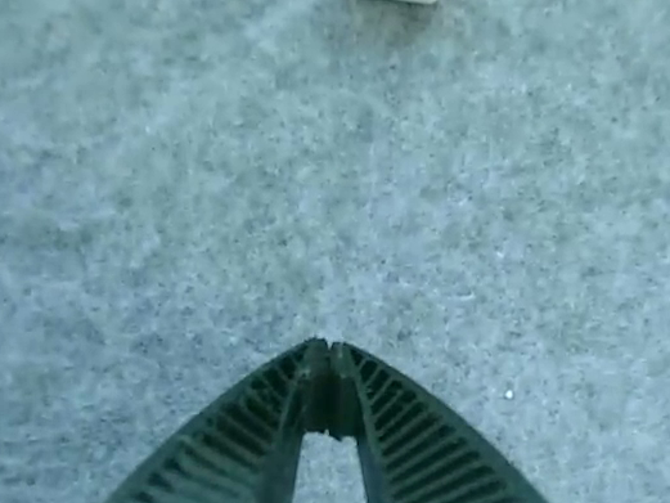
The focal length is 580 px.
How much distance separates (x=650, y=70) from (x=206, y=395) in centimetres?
18.5

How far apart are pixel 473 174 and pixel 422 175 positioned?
0.02m

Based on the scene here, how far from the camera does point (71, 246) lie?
201 millimetres

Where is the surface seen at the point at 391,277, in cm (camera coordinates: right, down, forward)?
(1.9, 0.9, 19.3)

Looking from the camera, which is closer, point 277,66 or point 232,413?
point 232,413

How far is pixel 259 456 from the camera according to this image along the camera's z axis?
96mm

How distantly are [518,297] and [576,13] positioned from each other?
102 mm

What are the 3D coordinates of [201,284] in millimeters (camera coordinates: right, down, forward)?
(-44, 11, 197)

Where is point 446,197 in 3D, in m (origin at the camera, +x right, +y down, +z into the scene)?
(0.038, -0.018, 0.194)

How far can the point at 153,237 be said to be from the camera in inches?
7.86

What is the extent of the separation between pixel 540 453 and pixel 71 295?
0.16 meters

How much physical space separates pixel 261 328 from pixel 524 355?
0.283 feet

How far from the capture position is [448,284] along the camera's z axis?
0.626 ft

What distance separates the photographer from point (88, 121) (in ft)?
0.68

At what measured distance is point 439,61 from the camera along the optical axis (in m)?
0.20

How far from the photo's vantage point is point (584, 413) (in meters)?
0.18

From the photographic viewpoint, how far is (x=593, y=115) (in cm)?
19.3

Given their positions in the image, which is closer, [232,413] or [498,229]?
[232,413]

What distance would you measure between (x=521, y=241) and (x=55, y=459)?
16.7 cm

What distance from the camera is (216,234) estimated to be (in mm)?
199

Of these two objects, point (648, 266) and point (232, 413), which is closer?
point (232, 413)
